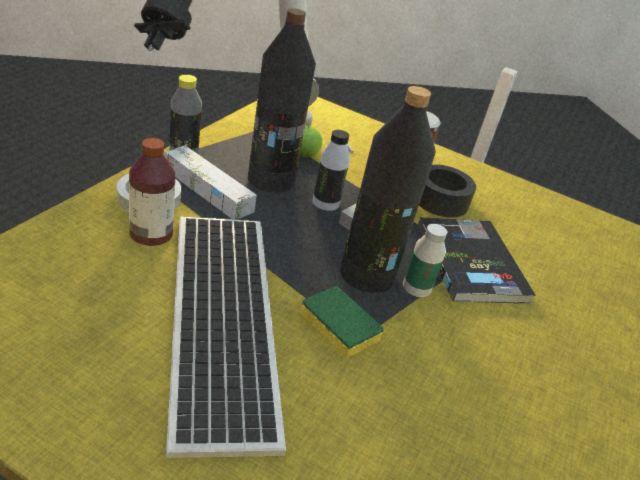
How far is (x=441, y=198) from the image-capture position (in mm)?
1163

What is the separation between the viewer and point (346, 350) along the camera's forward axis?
2.770 ft

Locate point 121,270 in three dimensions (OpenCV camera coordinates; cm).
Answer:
(-28.5, 4.4, 91.5)

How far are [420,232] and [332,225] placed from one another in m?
0.16

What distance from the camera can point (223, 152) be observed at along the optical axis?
1229 millimetres

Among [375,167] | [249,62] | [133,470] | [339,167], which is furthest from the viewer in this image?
[249,62]

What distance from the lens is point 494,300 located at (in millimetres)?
1004

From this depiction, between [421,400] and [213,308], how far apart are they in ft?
0.98

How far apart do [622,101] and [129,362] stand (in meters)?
3.83

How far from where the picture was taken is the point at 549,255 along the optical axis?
114.2cm

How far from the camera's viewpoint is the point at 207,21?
10.824 ft

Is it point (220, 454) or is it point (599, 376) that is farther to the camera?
point (599, 376)

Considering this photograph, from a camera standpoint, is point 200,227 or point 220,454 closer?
point 220,454

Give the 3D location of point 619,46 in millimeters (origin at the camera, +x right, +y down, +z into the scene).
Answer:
(1824, -1179, 3879)

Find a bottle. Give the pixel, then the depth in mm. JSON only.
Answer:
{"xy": [332, 172], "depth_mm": 1085}

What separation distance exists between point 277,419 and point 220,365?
10.1cm

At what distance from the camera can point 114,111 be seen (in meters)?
2.90

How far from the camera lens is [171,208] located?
955 mm
